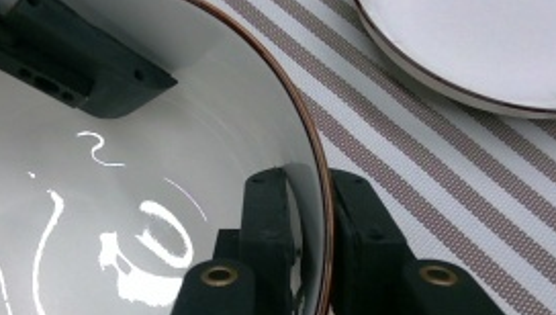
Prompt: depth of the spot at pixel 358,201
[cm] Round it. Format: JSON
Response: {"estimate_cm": 9}

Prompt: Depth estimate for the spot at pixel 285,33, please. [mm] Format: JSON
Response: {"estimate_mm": 264}

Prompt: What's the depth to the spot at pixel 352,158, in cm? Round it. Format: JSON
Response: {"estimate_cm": 23}

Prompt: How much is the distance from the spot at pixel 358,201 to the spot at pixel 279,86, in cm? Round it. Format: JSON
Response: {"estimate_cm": 3}

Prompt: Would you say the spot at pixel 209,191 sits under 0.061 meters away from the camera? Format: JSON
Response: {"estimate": false}

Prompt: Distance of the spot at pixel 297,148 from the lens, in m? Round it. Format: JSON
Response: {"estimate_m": 0.09}

